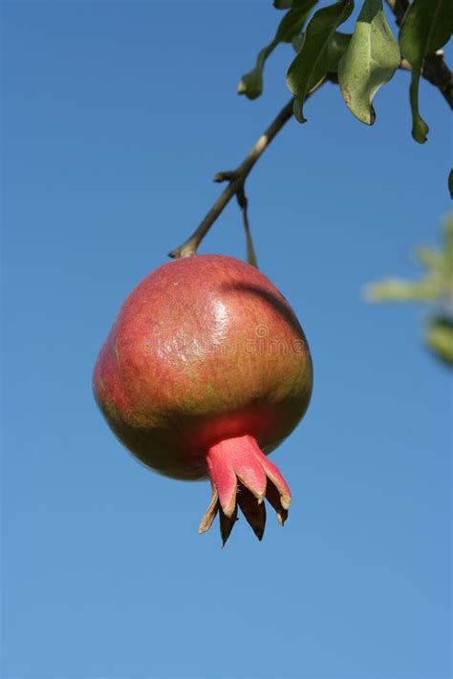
Prompt: In this picture, how far from the camera is the pomegranate?
Options: 55 cm | 39 cm | 111 cm | 79 cm
Response: 55 cm

Prompt: Tell me the distance from the viewpoint to the pomegranate calyx lobe at column 243, row 486.
Options: 58 cm | 98 cm
Response: 58 cm

Prompt: distance camera the spot at column 211, row 264
Options: 58 cm | 165 cm | 277 cm | 98 cm
Response: 58 cm

Prompt: If I drew a straight line from the thin twig at column 235, row 181 to the pomegranate at column 208, row 381, how long would it be?
Options: 6 cm | 2 cm | 3 cm | 13 cm
Response: 13 cm

